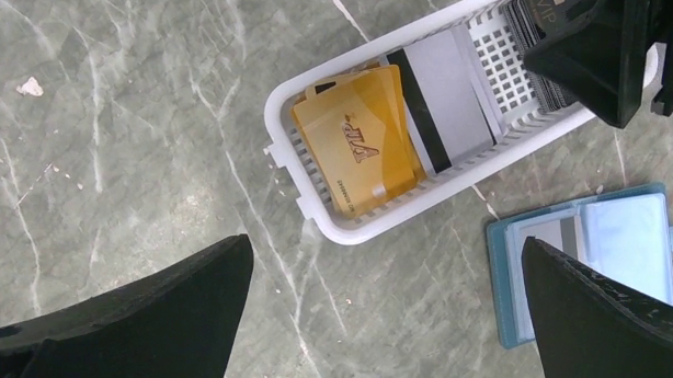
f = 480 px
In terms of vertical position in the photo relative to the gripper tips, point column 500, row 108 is further up.
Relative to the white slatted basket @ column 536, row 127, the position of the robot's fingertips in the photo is lower.
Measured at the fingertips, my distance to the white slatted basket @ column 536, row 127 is 9 in.
